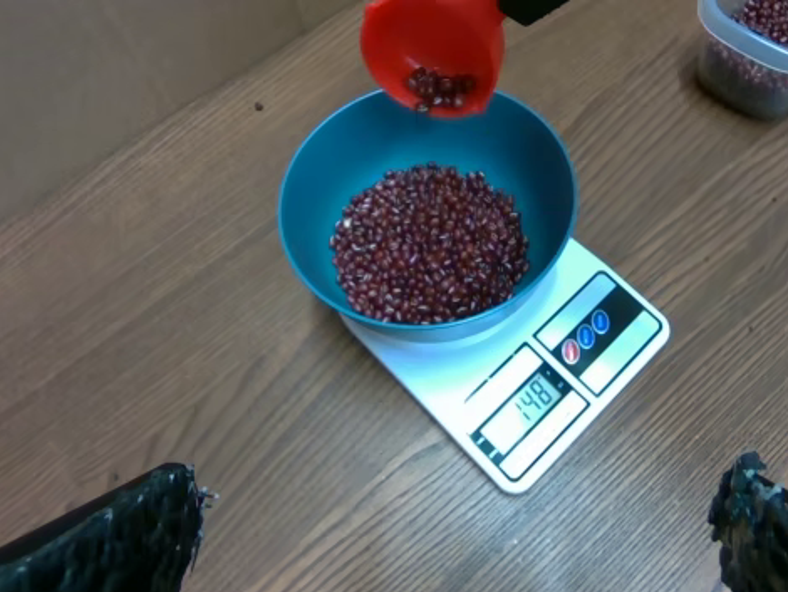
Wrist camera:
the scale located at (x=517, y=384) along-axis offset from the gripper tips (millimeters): 209
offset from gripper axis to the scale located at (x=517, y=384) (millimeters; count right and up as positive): (32, -120)
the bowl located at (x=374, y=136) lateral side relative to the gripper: left
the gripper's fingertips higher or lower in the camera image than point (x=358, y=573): higher
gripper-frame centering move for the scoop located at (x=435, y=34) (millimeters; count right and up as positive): (-13, 74)
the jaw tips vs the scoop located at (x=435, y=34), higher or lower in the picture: lower
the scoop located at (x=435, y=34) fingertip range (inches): 8.0
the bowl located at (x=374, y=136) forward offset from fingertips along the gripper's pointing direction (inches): 11.6
